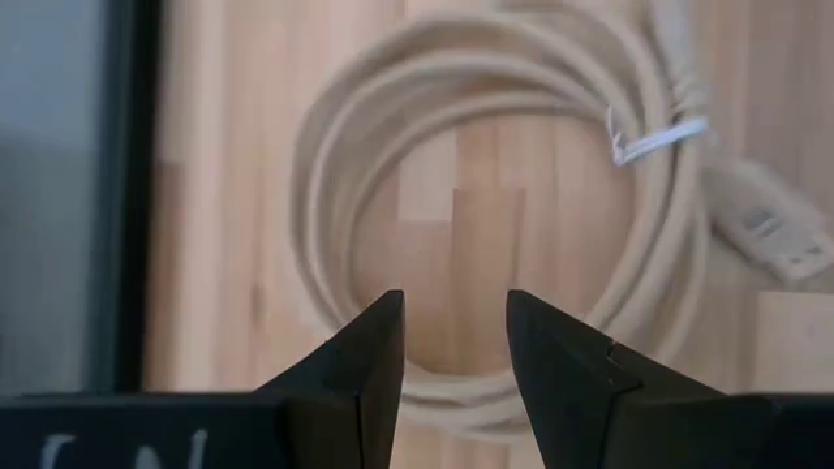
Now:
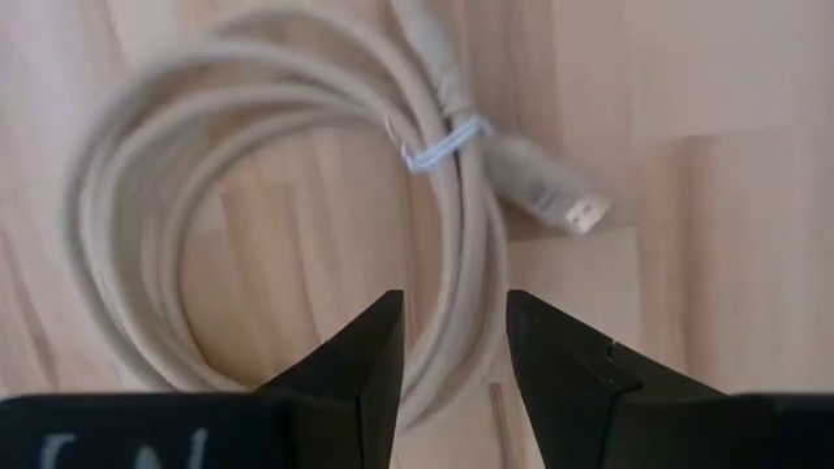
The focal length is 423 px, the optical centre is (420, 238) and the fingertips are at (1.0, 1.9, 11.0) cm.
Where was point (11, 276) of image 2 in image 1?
[253, 231]
